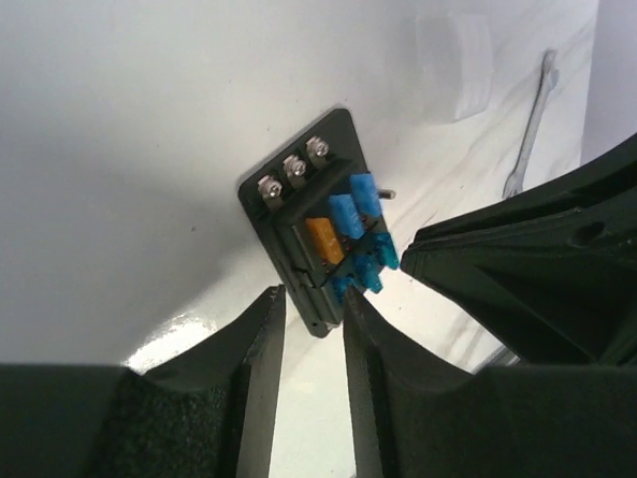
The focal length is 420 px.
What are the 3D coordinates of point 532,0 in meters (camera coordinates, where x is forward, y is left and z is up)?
(0.355, -0.181, 0.202)

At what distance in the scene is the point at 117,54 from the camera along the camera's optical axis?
120 millimetres

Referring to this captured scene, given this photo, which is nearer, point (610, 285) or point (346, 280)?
point (610, 285)

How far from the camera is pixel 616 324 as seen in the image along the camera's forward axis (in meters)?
0.132

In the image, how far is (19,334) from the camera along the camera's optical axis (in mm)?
112

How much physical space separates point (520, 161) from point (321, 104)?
262 mm

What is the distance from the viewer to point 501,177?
353 mm

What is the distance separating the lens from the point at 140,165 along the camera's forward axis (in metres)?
0.130

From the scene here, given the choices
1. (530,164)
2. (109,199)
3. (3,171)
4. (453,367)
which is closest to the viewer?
(453,367)

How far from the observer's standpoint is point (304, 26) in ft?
0.563

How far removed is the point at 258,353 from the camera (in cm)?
8.7

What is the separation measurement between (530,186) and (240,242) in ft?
1.156

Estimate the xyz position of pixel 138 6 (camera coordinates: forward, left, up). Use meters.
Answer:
(0.122, 0.053, 0.068)

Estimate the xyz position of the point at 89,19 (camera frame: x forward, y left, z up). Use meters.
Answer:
(0.114, 0.063, 0.060)

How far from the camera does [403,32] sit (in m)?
0.223

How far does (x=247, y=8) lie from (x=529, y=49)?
1.015 ft

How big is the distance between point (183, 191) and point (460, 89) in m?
0.170

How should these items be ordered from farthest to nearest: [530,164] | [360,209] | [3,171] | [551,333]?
[530,164] > [360,209] > [551,333] > [3,171]

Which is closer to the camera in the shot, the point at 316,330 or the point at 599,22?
the point at 316,330

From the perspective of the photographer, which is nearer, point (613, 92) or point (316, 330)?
point (316, 330)

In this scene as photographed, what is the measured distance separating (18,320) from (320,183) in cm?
10.9

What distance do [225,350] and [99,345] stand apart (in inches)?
2.50

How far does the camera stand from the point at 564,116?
18.46 inches
